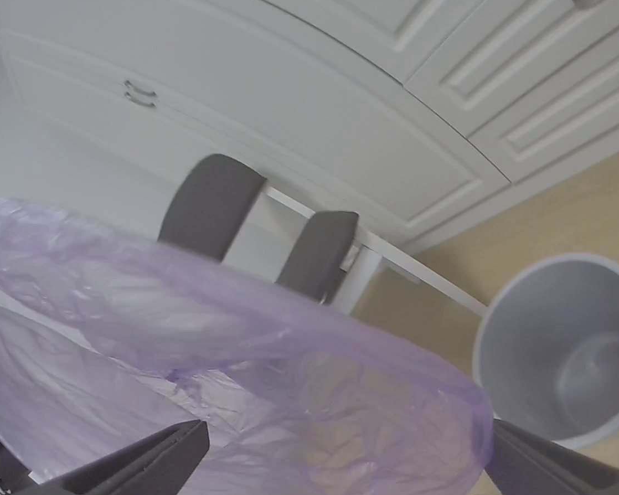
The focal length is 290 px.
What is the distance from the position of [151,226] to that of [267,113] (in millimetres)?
708

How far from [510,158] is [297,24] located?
0.54 m

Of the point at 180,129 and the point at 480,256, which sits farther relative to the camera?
the point at 180,129

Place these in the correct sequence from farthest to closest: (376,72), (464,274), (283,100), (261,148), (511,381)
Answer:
(261,148), (464,274), (283,100), (376,72), (511,381)

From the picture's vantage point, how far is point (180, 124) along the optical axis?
81.5 centimetres

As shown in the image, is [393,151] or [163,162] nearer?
[393,151]

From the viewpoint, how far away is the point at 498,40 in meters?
0.38

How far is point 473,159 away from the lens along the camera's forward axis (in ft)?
2.00

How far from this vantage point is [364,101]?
0.60 m

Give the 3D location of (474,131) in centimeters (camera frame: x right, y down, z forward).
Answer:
(35.4, -26.3, 55.3)

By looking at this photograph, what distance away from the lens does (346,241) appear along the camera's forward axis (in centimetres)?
45.7

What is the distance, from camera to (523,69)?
1.316ft

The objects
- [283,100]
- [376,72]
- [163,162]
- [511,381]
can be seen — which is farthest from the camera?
[163,162]

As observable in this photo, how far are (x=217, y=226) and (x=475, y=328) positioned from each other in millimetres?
724

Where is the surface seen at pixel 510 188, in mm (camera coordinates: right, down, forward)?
(510, -164, 632)

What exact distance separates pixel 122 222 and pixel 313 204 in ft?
2.58

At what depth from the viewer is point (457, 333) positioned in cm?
66.0

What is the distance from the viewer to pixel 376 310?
108.5 centimetres

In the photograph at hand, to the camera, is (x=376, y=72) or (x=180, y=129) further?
(x=180, y=129)

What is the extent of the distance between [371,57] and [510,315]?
0.52 metres

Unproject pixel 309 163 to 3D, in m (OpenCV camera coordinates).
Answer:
(-0.002, -0.240, 0.809)

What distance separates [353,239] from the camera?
1.515ft

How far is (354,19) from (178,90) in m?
0.50
